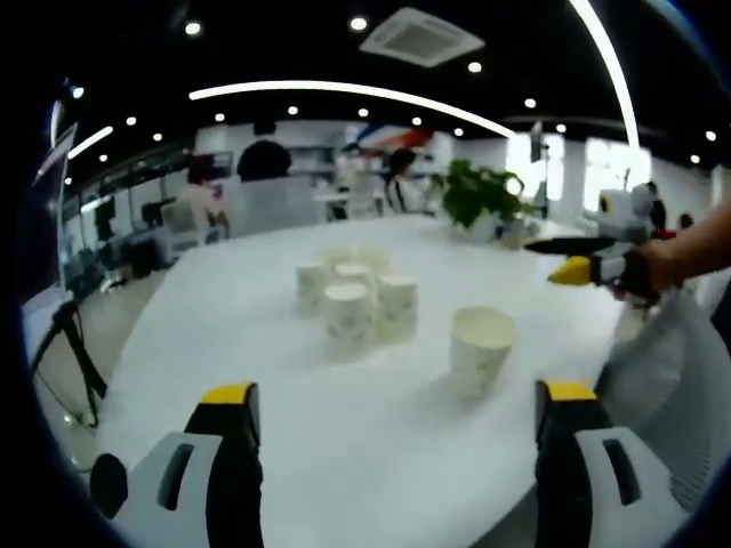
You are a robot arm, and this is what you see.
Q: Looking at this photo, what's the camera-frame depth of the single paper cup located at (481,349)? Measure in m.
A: 0.189 m
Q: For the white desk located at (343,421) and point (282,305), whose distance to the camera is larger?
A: point (282,305)
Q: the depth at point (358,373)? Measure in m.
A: 0.269 m
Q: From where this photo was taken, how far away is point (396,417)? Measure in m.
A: 0.212 m
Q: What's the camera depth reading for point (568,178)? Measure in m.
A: 3.798 m
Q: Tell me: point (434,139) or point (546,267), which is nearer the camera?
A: point (546,267)
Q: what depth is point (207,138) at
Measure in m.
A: 3.070 m
